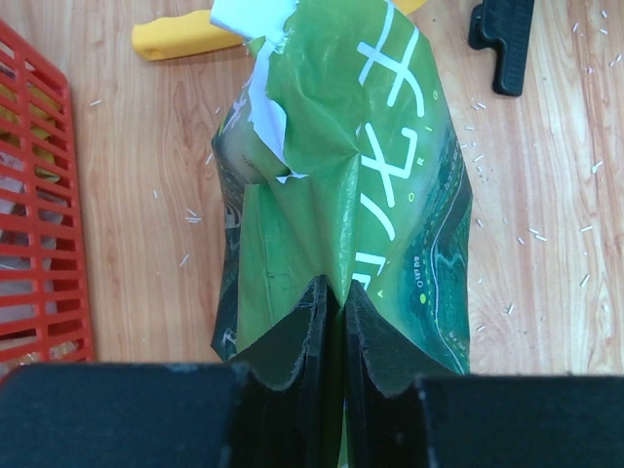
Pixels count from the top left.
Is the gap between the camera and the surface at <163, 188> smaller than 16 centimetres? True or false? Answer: False
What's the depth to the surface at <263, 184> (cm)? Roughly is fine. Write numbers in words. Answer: Sixteen centimetres
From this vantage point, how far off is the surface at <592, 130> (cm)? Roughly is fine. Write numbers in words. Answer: Thirty centimetres
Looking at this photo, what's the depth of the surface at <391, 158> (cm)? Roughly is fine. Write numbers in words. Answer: Fifteen centimetres
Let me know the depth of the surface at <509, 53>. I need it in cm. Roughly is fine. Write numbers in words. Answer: Thirty centimetres
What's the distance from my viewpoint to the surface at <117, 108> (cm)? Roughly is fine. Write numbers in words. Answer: Thirty-five centimetres
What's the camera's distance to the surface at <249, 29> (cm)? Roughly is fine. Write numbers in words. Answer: Twelve centimetres
